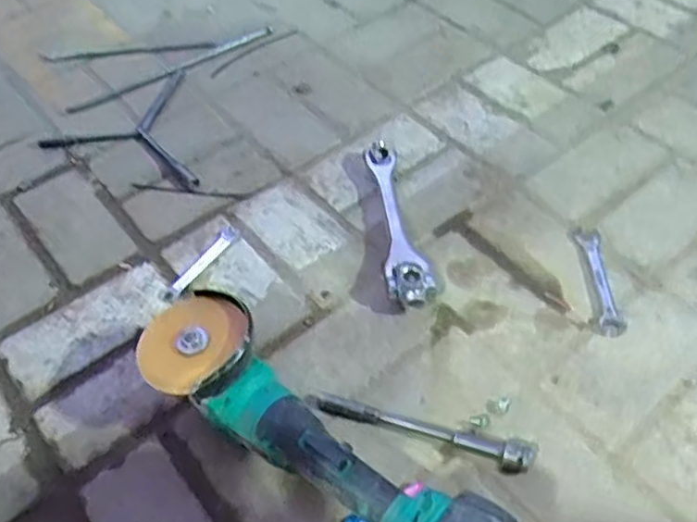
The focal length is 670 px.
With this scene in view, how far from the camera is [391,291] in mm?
701

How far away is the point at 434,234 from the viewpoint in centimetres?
77.9

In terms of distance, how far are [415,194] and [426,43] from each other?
31.6 cm

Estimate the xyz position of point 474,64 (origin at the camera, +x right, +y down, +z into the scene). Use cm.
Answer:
(19.0, -29.6, 100.3)

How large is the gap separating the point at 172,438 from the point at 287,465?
135 mm

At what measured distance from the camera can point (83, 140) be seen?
891mm

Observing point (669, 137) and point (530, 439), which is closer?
point (530, 439)

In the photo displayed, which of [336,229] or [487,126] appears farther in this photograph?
[487,126]

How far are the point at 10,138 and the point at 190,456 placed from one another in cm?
54.3

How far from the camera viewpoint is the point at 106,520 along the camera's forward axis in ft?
1.928

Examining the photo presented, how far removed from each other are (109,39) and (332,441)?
0.767 m

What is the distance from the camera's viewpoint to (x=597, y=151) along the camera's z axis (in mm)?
868

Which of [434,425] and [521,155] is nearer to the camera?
[434,425]

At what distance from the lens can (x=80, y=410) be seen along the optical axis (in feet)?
2.158

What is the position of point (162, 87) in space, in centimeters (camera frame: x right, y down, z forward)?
(-26.2, -24.4, 93.8)

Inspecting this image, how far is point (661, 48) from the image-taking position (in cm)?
103.3

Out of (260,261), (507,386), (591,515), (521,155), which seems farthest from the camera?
(521,155)

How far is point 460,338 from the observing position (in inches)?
27.27

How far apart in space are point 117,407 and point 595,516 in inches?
17.87

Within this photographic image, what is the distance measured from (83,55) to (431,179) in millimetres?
569

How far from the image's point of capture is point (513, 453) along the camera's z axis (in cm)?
59.0

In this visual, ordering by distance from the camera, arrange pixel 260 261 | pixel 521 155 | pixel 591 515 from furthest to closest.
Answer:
pixel 521 155 > pixel 260 261 > pixel 591 515

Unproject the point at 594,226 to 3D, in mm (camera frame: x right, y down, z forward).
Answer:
(290, -41, 787)
